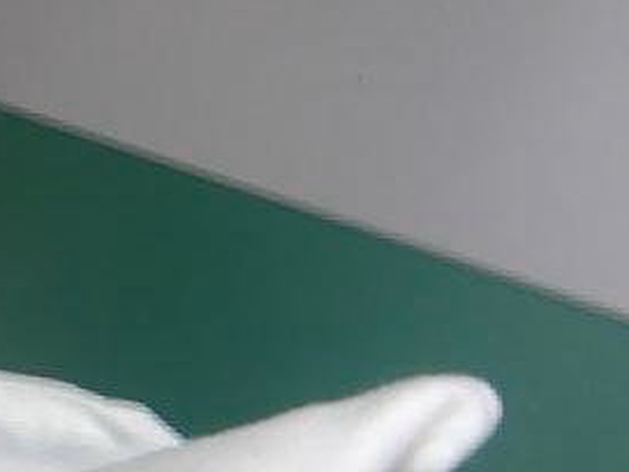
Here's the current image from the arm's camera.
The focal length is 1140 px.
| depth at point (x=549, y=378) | 57.4 cm. |
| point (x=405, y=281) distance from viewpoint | 61.0 cm. |
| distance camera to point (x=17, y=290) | 61.2 cm. |
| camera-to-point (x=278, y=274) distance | 61.5 cm. |
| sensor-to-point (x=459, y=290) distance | 60.7 cm. |
